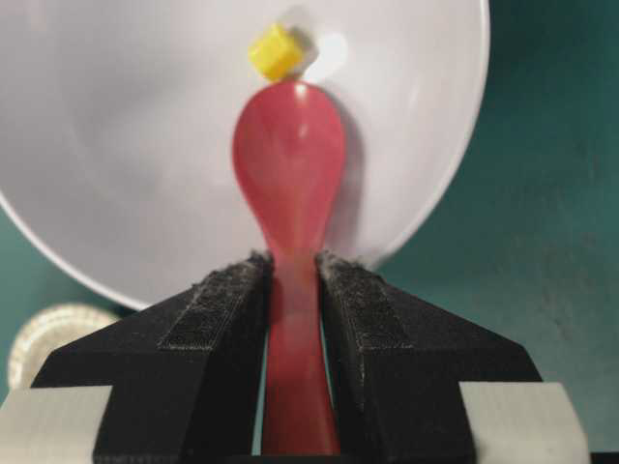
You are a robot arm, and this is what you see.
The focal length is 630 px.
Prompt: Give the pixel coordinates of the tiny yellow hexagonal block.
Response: <276, 50>

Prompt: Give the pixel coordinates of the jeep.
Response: This photo doesn't show any jeep.

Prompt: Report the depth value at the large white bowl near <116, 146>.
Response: roughly 0.218 meters

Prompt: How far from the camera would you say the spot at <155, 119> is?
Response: roughly 0.224 meters

